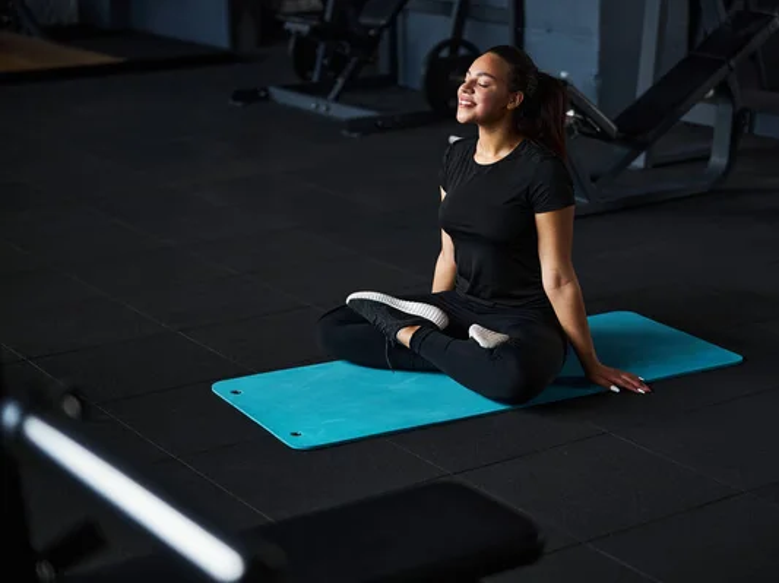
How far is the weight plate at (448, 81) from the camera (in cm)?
603.5
